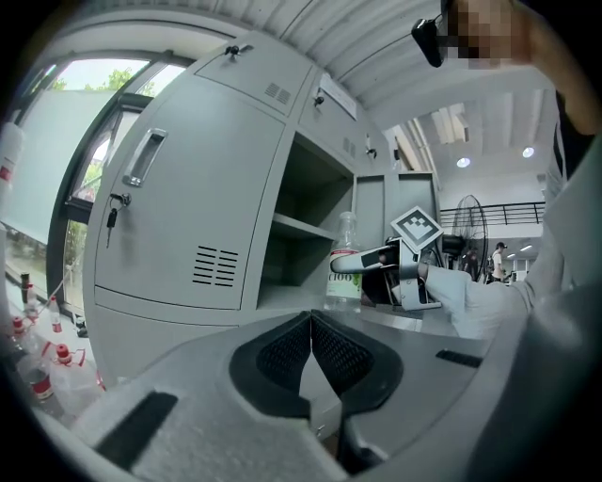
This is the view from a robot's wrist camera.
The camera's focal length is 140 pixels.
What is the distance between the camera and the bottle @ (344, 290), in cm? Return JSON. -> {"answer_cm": 21.6}
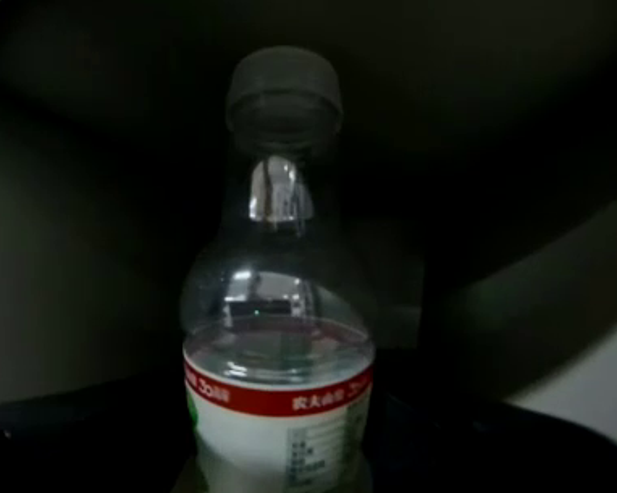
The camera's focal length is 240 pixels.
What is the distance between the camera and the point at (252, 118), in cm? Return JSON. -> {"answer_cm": 6.7}
